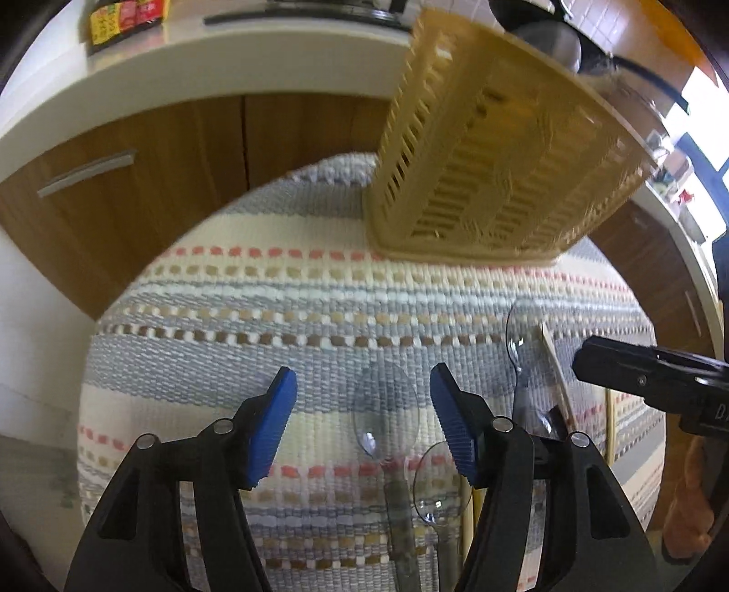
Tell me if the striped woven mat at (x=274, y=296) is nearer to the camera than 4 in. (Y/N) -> N
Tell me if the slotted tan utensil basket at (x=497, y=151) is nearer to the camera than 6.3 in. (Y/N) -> Y
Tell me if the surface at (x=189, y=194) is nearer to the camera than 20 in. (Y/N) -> Y
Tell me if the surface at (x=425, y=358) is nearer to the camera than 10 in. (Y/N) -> Y
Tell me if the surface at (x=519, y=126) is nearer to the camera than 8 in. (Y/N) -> Y
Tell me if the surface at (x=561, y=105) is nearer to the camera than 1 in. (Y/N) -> N
